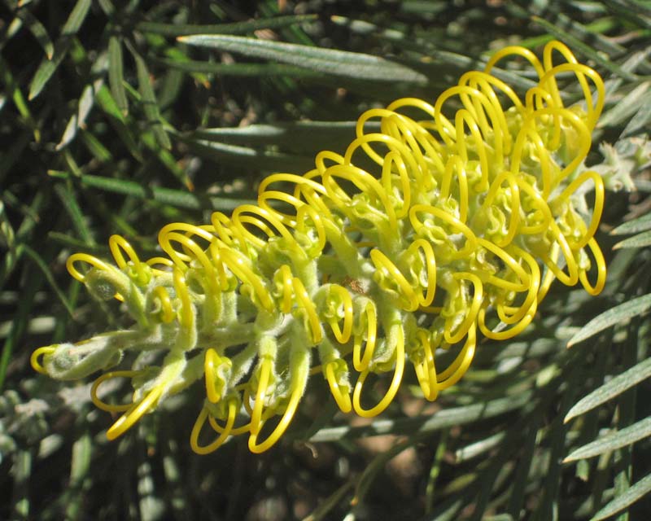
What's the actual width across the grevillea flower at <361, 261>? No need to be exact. Around 5 centimetres
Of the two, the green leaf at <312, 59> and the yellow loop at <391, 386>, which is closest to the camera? The yellow loop
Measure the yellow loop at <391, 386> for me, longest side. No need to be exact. Around 2 centimetres
